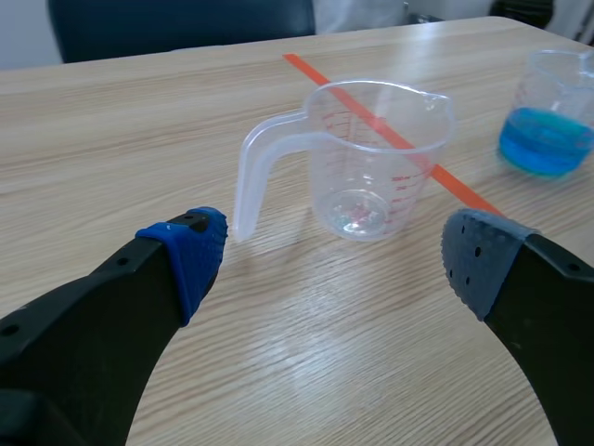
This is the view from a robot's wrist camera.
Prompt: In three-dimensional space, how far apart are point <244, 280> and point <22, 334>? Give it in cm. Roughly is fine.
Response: Roughly 18 centimetres.

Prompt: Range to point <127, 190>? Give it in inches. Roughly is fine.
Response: Roughly 12 inches.

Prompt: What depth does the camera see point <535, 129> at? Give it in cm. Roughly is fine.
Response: Roughly 32 centimetres.

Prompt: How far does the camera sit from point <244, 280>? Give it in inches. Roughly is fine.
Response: Roughly 9 inches.

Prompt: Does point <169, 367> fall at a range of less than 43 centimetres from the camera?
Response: Yep.

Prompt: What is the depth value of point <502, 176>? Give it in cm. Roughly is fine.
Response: Roughly 34 centimetres.

